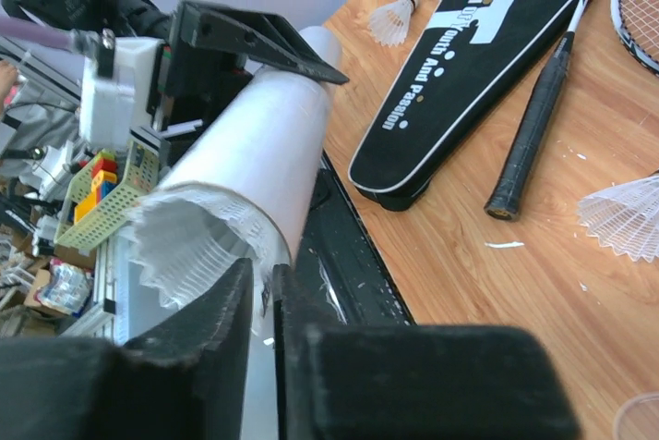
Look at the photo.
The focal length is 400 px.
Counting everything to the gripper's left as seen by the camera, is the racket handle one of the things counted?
No.
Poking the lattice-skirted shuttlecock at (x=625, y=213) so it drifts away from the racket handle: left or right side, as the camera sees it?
Left.
